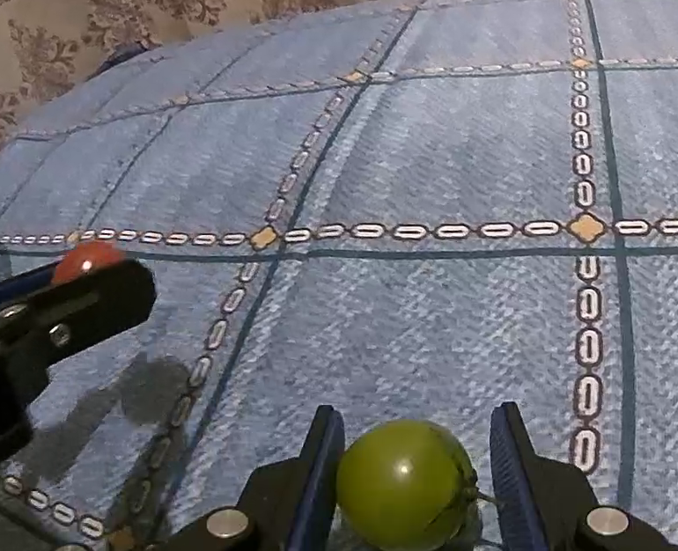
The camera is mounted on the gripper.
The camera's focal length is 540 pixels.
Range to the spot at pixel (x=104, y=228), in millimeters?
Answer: approx. 263 mm
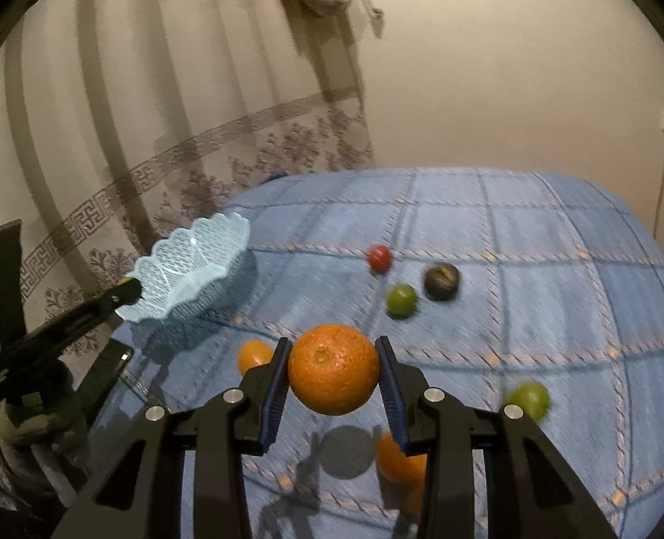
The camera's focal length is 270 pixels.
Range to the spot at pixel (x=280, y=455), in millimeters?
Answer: approx. 161 mm
